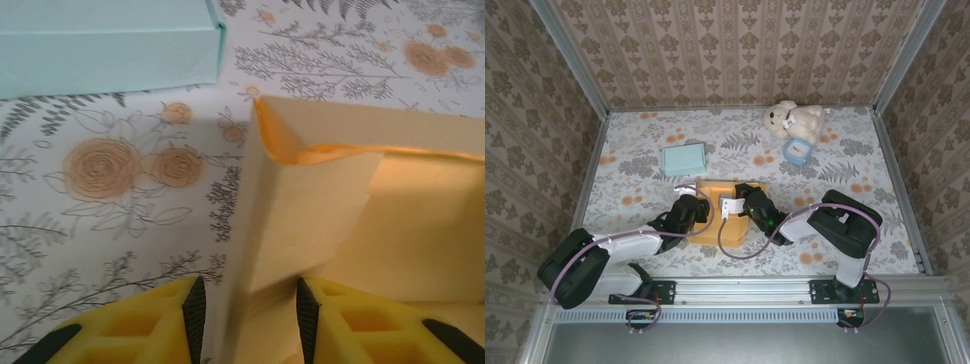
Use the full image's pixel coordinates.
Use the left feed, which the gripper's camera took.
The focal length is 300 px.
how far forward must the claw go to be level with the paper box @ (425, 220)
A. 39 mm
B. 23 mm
A.
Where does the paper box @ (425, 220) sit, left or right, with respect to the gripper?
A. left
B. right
B.
